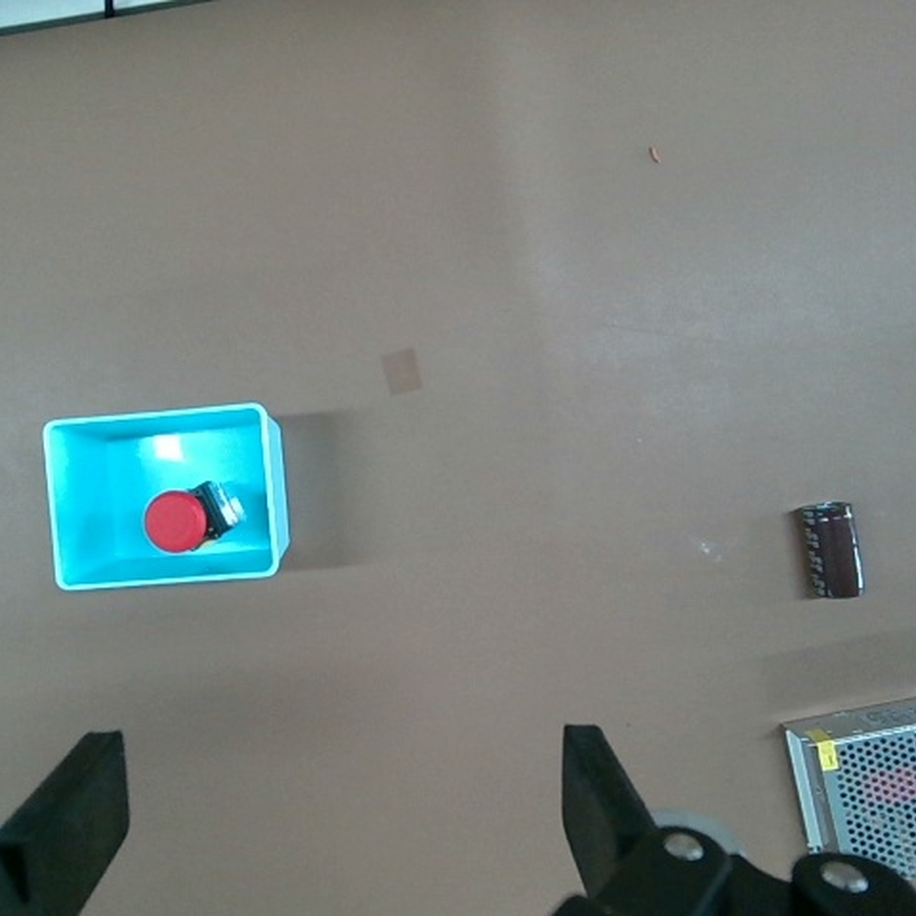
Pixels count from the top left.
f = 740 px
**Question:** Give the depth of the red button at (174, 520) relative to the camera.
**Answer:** 45.0cm.

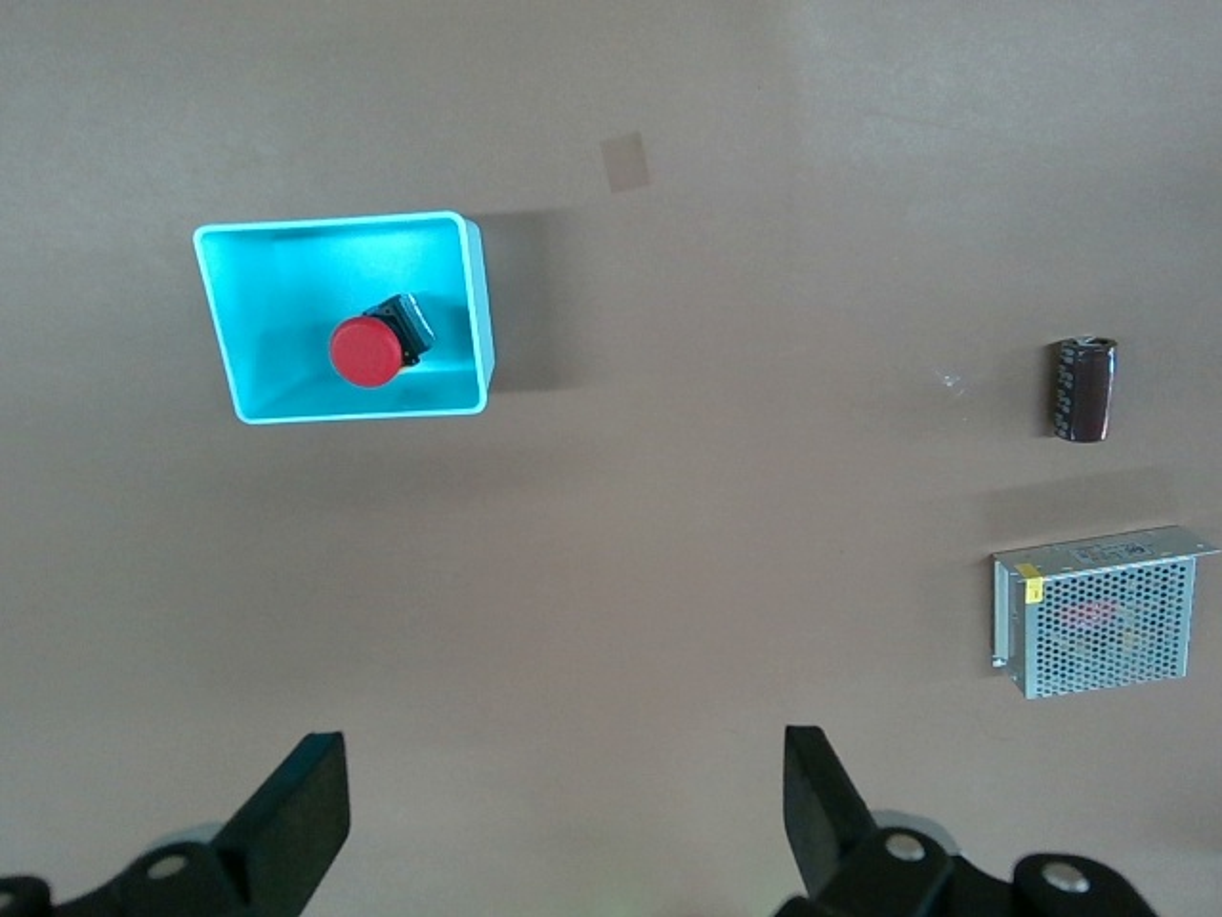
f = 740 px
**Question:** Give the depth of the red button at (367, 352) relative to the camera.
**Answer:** 39.2cm.

